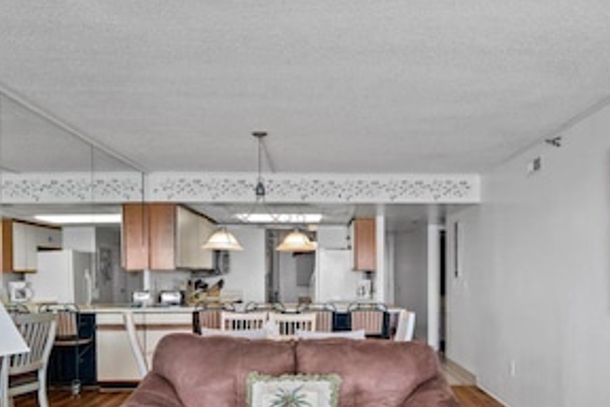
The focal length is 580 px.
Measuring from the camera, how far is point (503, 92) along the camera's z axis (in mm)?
3524

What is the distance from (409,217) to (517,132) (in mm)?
3685

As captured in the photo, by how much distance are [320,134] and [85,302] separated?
321 cm

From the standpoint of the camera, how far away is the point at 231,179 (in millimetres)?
6341

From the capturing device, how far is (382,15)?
2.51 meters

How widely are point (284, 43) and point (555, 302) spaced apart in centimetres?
281

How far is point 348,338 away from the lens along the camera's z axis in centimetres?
333

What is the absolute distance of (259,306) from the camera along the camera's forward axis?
20.7 ft

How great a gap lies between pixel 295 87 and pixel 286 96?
172 millimetres

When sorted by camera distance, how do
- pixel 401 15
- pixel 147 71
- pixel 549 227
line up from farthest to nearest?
pixel 549 227, pixel 147 71, pixel 401 15

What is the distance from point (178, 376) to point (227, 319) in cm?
159

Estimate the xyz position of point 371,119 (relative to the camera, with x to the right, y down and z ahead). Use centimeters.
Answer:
(48, -57, 416)

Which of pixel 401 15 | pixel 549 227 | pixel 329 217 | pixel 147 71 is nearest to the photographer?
pixel 401 15

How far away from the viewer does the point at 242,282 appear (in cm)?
993

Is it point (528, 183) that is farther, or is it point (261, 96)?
point (528, 183)

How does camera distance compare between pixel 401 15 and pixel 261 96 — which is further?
pixel 261 96

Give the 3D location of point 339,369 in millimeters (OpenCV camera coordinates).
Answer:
(177, 828, 2771)

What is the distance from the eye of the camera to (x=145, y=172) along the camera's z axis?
618 cm

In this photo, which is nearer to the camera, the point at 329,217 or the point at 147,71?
the point at 147,71

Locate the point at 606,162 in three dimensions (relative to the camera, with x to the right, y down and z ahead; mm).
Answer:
(1860, -239, 3544)

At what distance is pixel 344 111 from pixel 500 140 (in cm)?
157

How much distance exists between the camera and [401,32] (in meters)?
2.69

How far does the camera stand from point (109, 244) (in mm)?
6092
